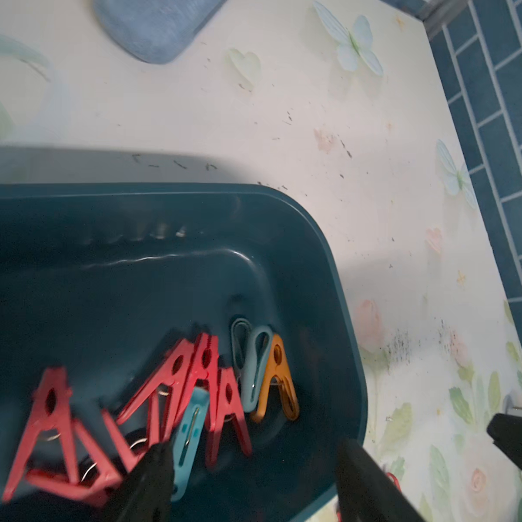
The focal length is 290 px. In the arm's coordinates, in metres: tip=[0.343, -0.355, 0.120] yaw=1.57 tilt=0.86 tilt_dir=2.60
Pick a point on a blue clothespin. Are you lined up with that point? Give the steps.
Blue clothespin: pixel (189, 432)
Going straight down, the gripper lands at: (173, 404)
Offset right in the picture ≈ 0.009 m
Offset up in the picture ≈ -0.014 m
Picture right, in the arm's axes = (cos(yaw), sin(yaw)) = (cos(1.57), sin(1.57)) = (0.001, 1.000)
Picture up, in the arm's axes = (-sin(yaw), cos(yaw)) = (-1.000, 0.001)
Move = offset right · picture right + offset up · picture up = 0.009 · (0.001, 1.000) + (-0.014) · (-1.000, 0.001) = (0.014, 0.009) m
Goal = tip + move = (0.343, -0.355) + (0.014, 0.009) = (0.357, -0.346) m
Length of the move = √(0.014² + 0.009²) = 0.017 m
Lined up (within 0.02 m)? 0.017 < 0.02, so yes
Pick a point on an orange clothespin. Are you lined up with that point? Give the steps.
Orange clothespin: pixel (278, 365)
Going straight down, the gripper lands at: (173, 404)
Offset right in the picture ≈ 0.072 m
Offset up in the picture ≈ 0.020 m
Picture right, in the arm's axes = (cos(yaw), sin(yaw)) = (cos(1.57), sin(1.57)) = (0.001, 1.000)
Picture up, in the arm's axes = (-sin(yaw), cos(yaw)) = (-1.000, 0.001)
Move = offset right · picture right + offset up · picture up = 0.072 · (0.001, 1.000) + 0.020 · (-1.000, 0.001) = (-0.020, 0.072) m
Goal = tip + move = (0.343, -0.355) + (-0.020, 0.072) = (0.323, -0.283) m
Length of the move = √((-0.020)² + 0.072²) = 0.075 m
Lined up (within 0.02 m)? 0.075 ≥ 0.02, so no
